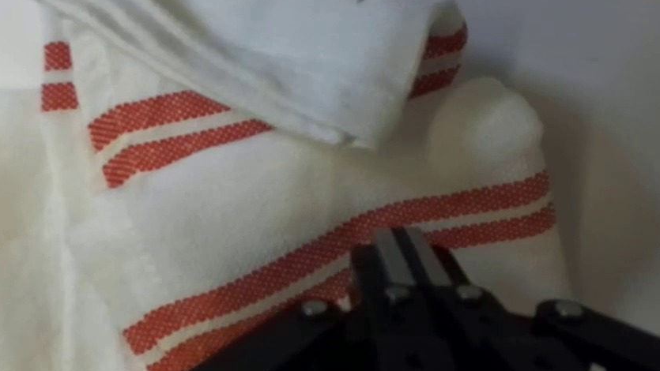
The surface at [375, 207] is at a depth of 176 mm.
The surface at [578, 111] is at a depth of 208 mm.
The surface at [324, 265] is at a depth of 177 mm.
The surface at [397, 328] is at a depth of 114 mm.
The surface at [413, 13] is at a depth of 161 mm.
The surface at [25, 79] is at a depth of 199 mm.
